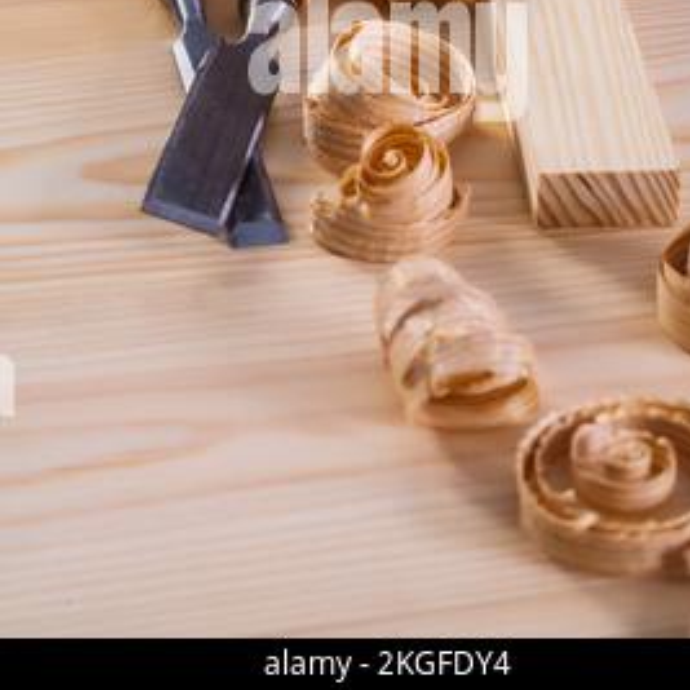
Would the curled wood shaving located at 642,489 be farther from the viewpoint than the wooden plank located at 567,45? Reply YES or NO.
NO.
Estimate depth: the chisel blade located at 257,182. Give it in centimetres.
About 128.1cm.
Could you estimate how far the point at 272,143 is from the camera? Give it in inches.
About 51.7in.
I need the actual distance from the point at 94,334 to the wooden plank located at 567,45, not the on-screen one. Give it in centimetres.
About 24.9cm.
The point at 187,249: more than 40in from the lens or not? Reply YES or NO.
YES.
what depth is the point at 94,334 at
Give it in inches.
About 47.7in.
